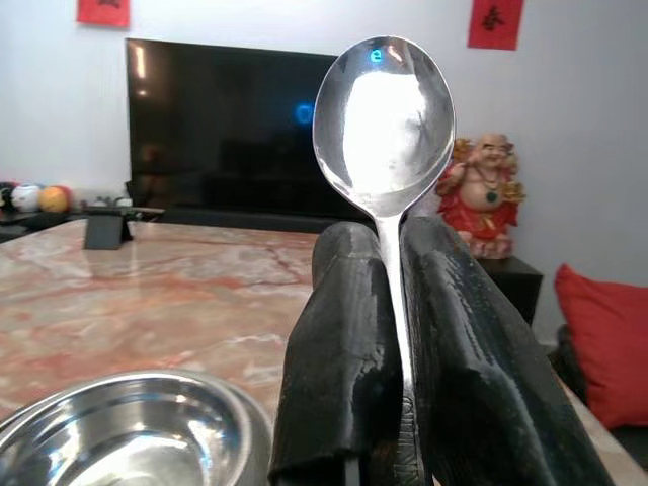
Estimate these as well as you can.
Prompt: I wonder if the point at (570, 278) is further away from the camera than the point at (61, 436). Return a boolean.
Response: true

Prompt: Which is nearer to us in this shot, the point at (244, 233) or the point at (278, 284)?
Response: point at (278, 284)

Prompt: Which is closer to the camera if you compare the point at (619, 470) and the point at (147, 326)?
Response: point at (619, 470)

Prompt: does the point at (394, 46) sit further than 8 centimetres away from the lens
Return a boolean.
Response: true

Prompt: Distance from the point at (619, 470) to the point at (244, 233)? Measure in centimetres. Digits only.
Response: 79.7

